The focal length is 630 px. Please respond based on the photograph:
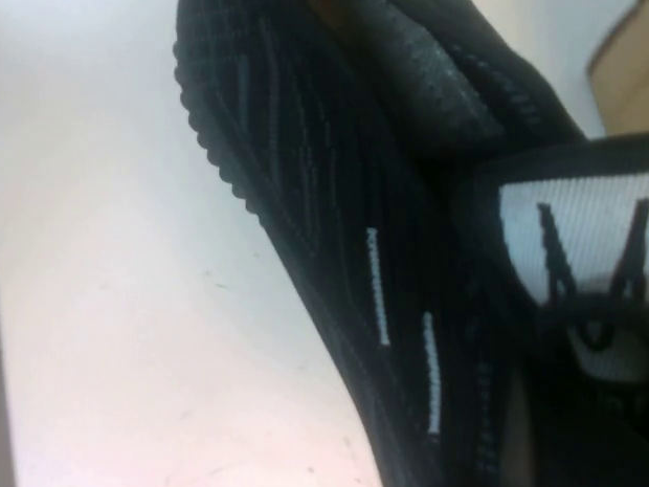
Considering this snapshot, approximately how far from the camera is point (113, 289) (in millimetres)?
380

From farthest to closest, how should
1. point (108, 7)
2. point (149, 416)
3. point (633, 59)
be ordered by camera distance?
point (108, 7) → point (149, 416) → point (633, 59)

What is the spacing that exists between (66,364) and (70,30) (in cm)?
22.1

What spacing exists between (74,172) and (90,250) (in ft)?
0.175

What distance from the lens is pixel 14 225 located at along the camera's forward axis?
394 millimetres

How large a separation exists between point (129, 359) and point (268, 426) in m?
0.091

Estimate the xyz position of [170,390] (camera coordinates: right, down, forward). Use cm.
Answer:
(-8.9, 8.5, 36.4)

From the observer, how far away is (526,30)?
0.404 meters

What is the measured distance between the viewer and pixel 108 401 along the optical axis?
364mm

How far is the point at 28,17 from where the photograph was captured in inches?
16.88

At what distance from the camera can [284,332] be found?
36.7cm

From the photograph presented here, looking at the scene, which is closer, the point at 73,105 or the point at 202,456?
the point at 202,456

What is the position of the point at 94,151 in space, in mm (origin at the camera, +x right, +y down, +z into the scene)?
(-147, -59, 402)

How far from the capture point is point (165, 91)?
409 millimetres

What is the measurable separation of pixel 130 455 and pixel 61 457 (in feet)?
0.132

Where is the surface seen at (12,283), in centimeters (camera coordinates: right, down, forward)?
(-19.1, 2.4, 38.5)

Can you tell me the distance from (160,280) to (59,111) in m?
0.134

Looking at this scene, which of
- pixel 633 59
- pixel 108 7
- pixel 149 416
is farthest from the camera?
pixel 108 7

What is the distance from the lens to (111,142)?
0.403 metres

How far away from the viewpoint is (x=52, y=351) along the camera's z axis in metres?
0.373

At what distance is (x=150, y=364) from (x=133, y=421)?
0.107ft

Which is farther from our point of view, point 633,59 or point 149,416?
point 149,416

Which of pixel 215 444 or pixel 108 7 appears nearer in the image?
pixel 215 444
